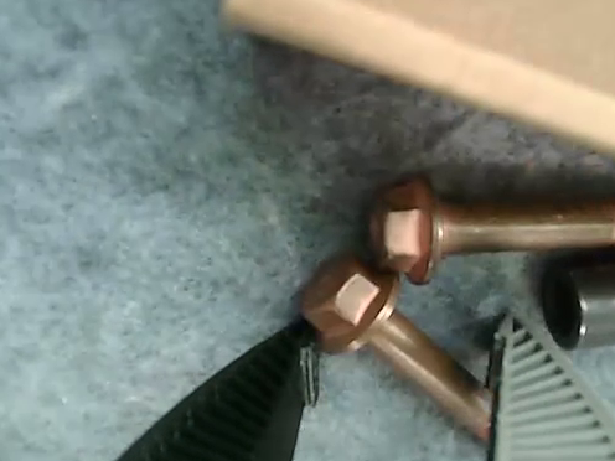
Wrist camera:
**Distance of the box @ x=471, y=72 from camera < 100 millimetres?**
Yes.

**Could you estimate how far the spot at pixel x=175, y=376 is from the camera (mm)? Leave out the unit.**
120

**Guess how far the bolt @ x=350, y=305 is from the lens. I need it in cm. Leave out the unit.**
10.8

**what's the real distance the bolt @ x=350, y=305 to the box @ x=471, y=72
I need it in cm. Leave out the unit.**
6.0

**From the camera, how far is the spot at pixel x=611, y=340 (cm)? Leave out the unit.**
11.1

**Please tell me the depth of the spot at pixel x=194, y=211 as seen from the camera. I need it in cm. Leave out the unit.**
11.2

